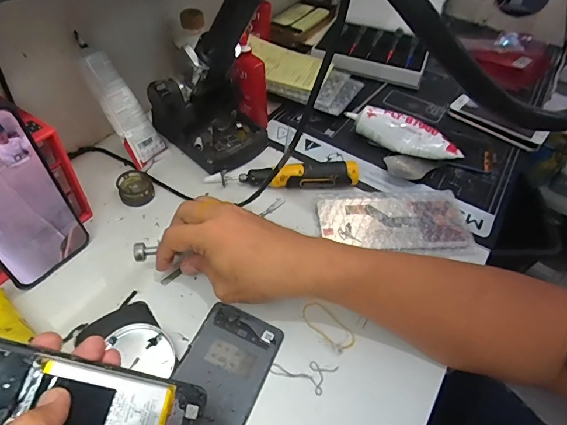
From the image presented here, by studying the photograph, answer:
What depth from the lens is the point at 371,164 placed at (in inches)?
20.40

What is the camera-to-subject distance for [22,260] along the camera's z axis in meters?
0.35

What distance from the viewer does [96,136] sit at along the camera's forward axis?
0.51 m

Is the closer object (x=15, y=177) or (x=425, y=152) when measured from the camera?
(x=15, y=177)

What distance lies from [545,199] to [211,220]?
4.348ft

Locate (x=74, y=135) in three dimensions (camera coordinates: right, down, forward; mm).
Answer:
(-266, -98, 495)

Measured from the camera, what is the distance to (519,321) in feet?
1.05

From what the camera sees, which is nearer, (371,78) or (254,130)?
(254,130)

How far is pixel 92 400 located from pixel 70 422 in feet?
0.05

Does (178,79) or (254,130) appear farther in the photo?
(254,130)

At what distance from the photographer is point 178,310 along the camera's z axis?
14.61 inches

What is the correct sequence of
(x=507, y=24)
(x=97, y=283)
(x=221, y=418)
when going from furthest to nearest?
(x=507, y=24) → (x=97, y=283) → (x=221, y=418)

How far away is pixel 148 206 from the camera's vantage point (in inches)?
17.62

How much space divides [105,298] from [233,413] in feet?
0.54

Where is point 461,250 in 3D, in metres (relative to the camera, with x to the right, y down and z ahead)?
(0.197, 0.042, 0.436)

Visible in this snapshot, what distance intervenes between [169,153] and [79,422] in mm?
349

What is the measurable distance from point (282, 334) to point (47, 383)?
0.19 metres

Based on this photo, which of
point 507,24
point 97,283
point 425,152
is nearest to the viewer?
point 97,283

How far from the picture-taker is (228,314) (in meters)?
0.37

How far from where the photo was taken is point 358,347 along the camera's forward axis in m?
0.36

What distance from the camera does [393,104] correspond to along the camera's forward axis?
0.63 metres

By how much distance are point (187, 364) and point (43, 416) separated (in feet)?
0.47

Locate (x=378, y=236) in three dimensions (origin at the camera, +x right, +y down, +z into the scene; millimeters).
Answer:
(105, 27, 436)
